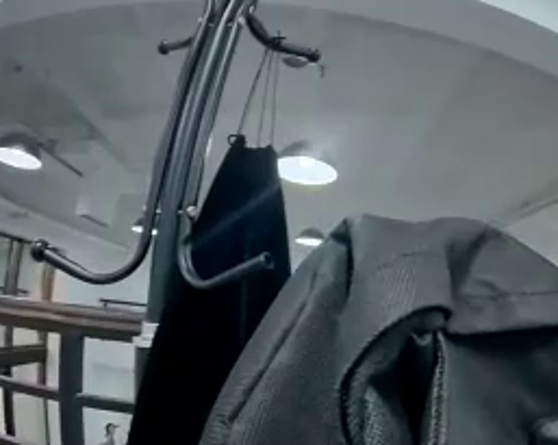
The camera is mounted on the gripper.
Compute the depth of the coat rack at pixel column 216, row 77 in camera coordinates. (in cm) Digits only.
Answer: 38.2
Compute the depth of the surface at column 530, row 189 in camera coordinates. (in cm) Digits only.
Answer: 407.7
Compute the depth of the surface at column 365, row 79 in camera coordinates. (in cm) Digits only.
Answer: 325.0
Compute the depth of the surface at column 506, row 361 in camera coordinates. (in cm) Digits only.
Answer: 10.8
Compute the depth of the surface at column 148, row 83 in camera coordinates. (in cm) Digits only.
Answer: 350.1
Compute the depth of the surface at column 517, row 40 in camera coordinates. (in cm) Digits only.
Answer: 101.2
